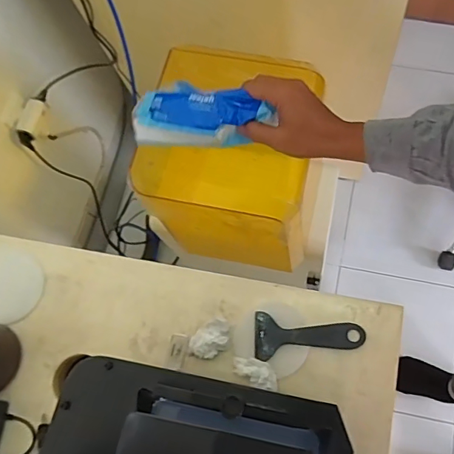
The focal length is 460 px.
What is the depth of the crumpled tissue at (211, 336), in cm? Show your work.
Edge pixels: (211, 320), (211, 359)
True size ≈ 4.7 cm
Apparent size = 359 - 320 = 39 px
Depth = focal length · true size / apparent size = 460 · 4.7 / 39 = 55.4 cm
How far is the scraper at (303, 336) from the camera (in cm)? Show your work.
Edge pixels: (254, 335), (365, 335)
True size ≈ 13.4 cm
Apparent size = 365 - 254 = 111 px
Depth = focal length · true size / apparent size = 460 · 13.4 / 111 = 55.5 cm
